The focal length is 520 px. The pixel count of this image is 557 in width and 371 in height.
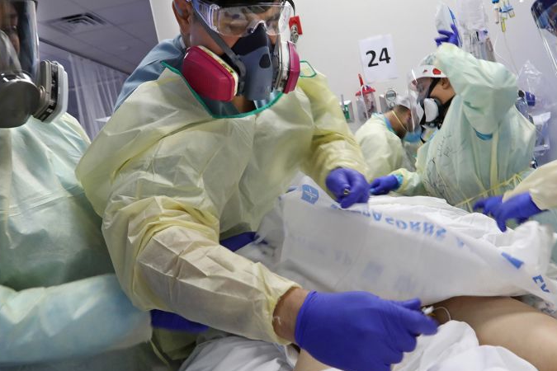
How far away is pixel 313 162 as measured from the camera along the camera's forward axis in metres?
1.47

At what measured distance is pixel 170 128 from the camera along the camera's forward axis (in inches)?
43.1

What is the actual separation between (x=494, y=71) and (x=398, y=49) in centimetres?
110

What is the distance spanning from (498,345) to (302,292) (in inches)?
18.0

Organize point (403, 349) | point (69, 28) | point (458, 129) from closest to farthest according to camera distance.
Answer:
point (403, 349) → point (458, 129) → point (69, 28)

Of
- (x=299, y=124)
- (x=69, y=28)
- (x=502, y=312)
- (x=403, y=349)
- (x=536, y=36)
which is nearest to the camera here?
(x=403, y=349)

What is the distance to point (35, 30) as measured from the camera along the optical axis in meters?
1.12

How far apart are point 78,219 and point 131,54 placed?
6.93m

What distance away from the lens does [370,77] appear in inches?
116

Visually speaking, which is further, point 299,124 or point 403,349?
point 299,124

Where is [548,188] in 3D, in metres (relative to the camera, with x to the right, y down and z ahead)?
(0.70, 0.01, 1.28)

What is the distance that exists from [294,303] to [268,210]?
529mm

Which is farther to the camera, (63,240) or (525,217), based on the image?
(525,217)

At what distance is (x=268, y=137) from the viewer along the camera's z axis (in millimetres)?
1285

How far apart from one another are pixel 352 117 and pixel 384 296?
212 cm

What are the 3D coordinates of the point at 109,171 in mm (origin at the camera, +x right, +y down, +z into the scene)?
(-324, -22, 1076)

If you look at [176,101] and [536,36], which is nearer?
[176,101]

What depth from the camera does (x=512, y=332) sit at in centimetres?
96

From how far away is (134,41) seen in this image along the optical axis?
22.7ft

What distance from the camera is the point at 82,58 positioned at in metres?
7.44

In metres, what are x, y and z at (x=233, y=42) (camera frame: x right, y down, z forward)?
(-0.08, -0.28, 1.09)

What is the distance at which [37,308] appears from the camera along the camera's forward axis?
0.92m

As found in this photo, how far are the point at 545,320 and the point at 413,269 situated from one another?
0.29 metres
